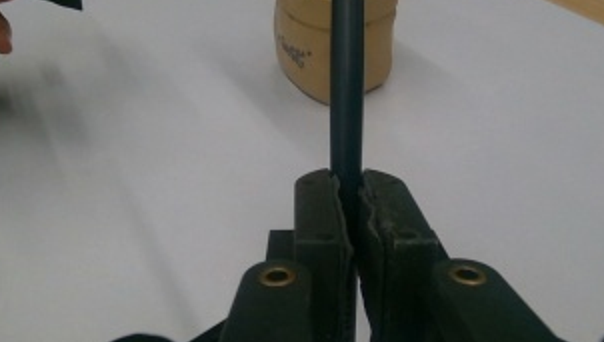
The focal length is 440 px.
Query: Please identify which of the point at (45, 125) and the dark pencil at (347, 81) is nearest the camera.
Result: The dark pencil at (347, 81)
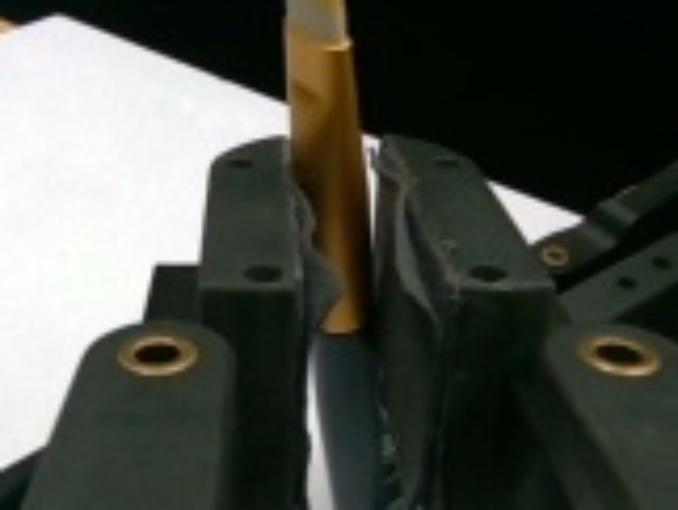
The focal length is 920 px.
Query: Please identify which of the point at (237, 107) and the slim pen at (330, 153) is nearest the camera.
Result: The slim pen at (330, 153)
